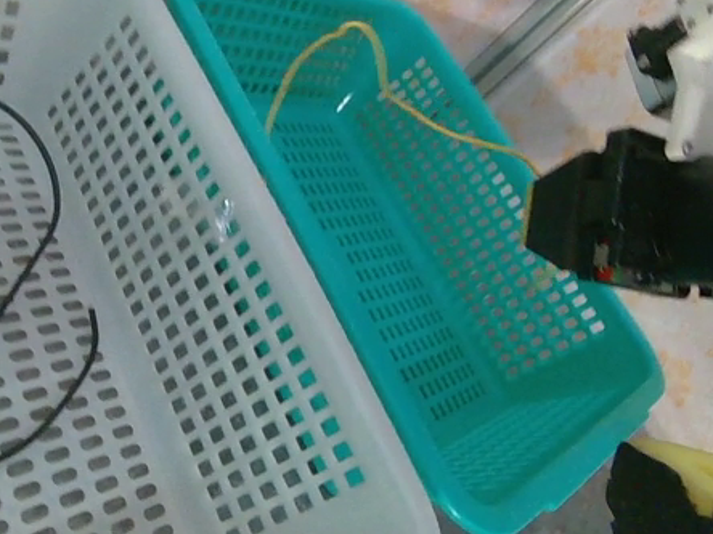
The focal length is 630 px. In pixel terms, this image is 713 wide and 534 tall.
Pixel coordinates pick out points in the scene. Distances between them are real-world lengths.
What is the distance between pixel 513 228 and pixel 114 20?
311mm

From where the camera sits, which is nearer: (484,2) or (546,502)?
(546,502)

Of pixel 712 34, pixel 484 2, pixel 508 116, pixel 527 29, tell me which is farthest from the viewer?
pixel 508 116

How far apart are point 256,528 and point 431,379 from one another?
0.201 meters

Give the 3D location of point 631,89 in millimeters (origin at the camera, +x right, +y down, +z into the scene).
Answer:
(252, -165, 603)

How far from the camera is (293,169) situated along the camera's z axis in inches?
18.50

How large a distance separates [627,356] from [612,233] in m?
0.193

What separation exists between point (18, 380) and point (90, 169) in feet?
0.374

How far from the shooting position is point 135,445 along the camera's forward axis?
0.282m

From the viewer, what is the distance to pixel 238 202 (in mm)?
271

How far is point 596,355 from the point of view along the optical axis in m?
0.454

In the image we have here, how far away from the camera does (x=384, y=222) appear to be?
0.512 metres

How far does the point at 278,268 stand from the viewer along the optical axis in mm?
262

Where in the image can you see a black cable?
(57,198)

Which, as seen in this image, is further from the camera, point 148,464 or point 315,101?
point 315,101

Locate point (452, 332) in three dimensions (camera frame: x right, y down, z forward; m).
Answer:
(0.071, 0.049, 0.492)

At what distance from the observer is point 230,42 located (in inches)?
16.40

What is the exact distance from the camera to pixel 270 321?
26.5 cm
